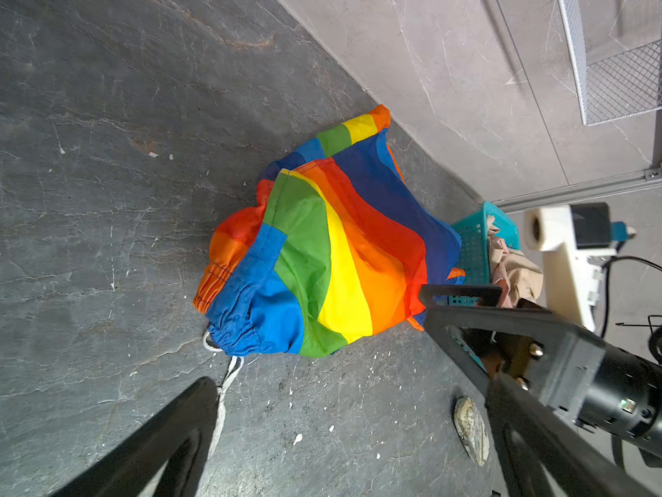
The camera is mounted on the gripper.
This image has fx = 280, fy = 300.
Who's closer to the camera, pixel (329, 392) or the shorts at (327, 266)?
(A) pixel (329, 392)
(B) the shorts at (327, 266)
(B)
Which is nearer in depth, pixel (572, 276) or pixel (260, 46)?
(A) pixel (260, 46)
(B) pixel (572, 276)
(B)
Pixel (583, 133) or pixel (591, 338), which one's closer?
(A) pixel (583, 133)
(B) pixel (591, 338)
(B)
